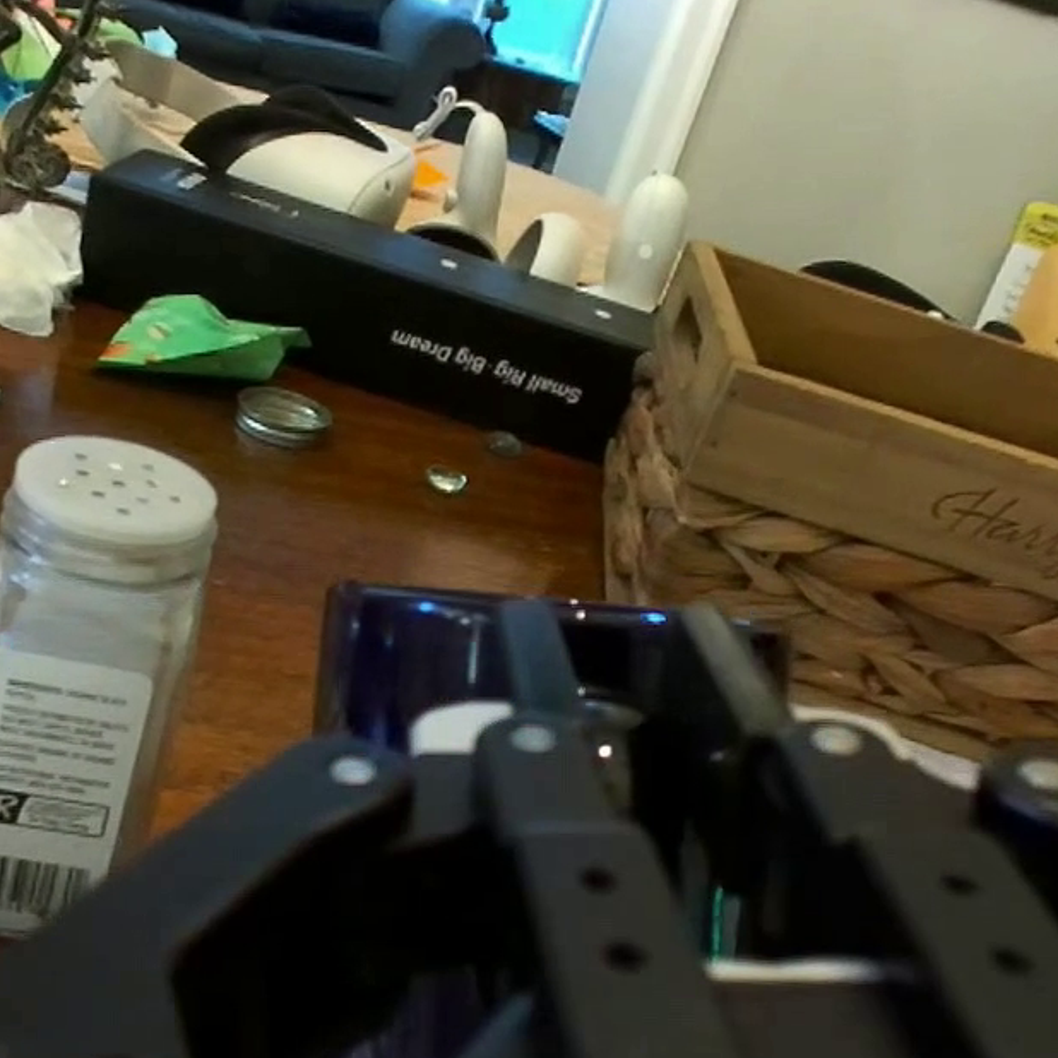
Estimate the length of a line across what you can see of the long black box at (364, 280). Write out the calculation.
True size ≈ 8.4 cm
Endpoints: (333, 377), (381, 228)
Apparent size = √((381 − 333)² + (377 − 228)²) = 157 px
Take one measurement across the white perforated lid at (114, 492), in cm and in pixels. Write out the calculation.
True size ≈ 3.9 cm
Endpoints: (15, 467), (213, 517)
Apparent size = √((213 − 15)² + (517 − 467)²) = 204 px
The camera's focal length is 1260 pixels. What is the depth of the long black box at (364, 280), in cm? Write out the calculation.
Distance from the camera = focal length × true size / apparent size = 1260 × 8.4 / 157 = 67.4 cm
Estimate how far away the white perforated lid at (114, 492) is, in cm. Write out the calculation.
Distance from the camera = focal length × true size / apparent size = 1260 × 3.9 / 204 = 24.1 cm
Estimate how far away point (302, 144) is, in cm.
72.2
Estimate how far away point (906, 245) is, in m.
2.506
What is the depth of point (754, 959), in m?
0.129
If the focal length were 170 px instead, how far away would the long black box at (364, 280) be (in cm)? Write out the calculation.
Distance from the camera = focal length × true size / apparent size = 170 × 8.4 / 157 = 9.1 cm
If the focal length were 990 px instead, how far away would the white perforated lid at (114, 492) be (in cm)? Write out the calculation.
Distance from the camera = focal length × true size / apparent size = 990 × 3.9 / 204 = 18.9 cm
